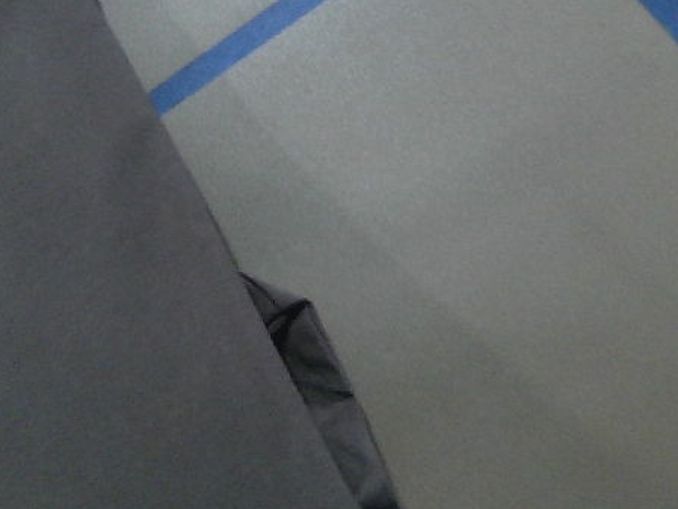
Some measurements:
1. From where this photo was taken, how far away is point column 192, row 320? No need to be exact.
22 centimeters
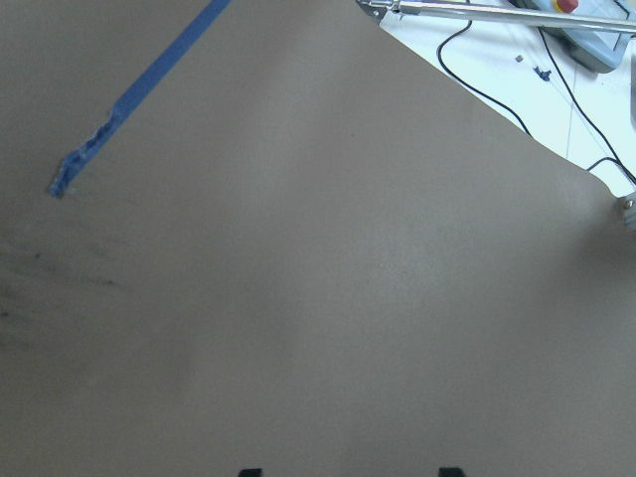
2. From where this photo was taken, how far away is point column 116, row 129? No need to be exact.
25 centimeters
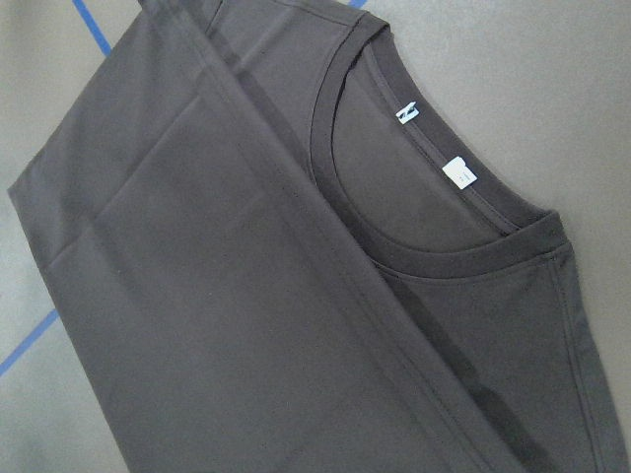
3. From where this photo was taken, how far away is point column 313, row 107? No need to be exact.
34 centimeters
